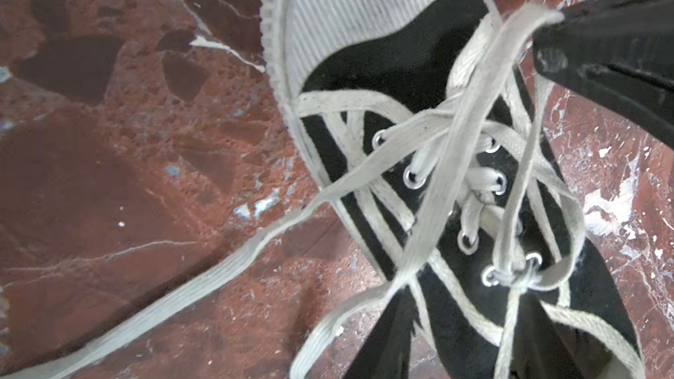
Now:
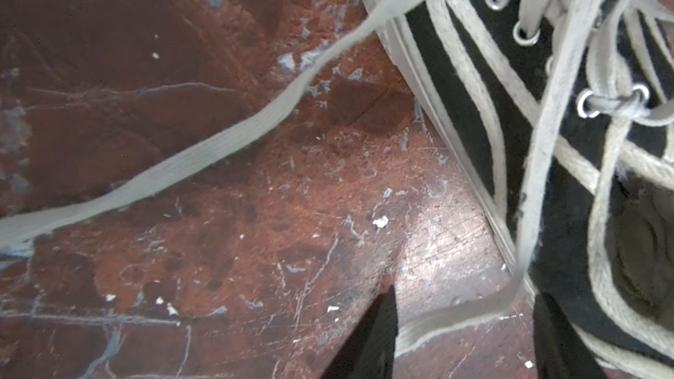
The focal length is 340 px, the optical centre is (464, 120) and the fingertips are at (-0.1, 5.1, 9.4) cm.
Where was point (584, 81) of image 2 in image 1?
[488, 260]
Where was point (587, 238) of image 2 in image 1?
out of view
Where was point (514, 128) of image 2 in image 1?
[432, 289]
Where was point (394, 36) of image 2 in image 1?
[333, 205]
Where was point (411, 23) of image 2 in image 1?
[344, 202]
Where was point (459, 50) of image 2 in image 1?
[383, 228]
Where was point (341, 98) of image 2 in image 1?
[294, 234]
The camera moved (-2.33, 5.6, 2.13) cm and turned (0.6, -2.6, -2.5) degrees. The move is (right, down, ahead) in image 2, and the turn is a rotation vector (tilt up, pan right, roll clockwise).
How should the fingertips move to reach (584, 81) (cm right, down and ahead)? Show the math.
Match in image 1: (488, 260)
Lens distortion: small
Corrected for the turn = (488, 260) rotated by (-0.6, 2.6, 2.5) degrees = (497, 266)
Parallax in y = 266 - 81 = 185 px
Pixels from centre = 266 - 120 = 146 px
Depth = (focal length * move down - pixels from centre * move ahead) / parallax = (340 * 5.6 - 146 * 2.13) / 185 = (1904 - 310.98) / 185 = 1593.02 / 185 = 8.6 cm
Right of the camera = (x - centre x) * depth / focal length = (584 - 464) * 8.6 / 340 = 3.0 cm
Down from the camera = (y - centre y) * depth / focal length = (81 - 120) * 8.6 / 340 = -1.0 cm
From the fingertips = (right, down, depth) - fingertips = (3.0, -1.0, 8.6) - (-0.1, 5.1, 9.4) = (3.1, -6.1, -0.8) cm
Would closing now pinch that exact spot? no
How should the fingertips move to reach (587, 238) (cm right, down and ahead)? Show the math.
Match in image 1: out of view, so can't triangulate
Estimated depth ~ 9.6 cm
Right of the camera ~ 3.5 cm
Down from the camera ~ 3.1 cm
From the fingertips = (right, down, depth) - fingertips = (3.5, 3.1, 9.6) - (-0.1, 5.1, 9.4) = (3.6, -2.0, 0.2) cm
Would closing now pinch that exact spot? maybe
